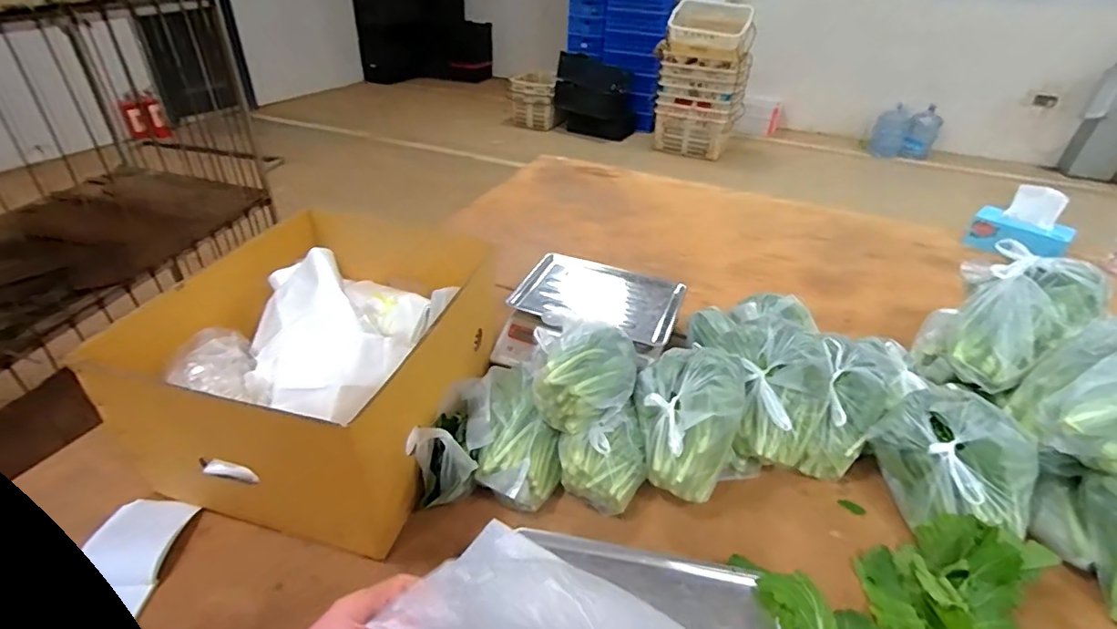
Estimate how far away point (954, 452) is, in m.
0.718
